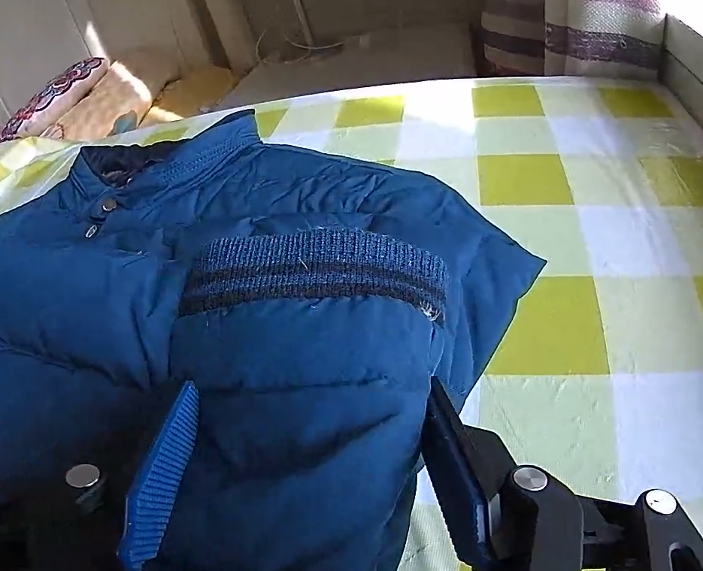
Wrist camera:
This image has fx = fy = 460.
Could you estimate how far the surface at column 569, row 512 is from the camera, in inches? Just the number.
2.6
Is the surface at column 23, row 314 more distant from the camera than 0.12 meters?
Yes
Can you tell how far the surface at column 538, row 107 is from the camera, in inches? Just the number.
12.9
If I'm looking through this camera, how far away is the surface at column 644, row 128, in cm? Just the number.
28.3
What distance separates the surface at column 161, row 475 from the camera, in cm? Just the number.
8.1
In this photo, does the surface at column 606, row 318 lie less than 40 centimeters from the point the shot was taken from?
Yes
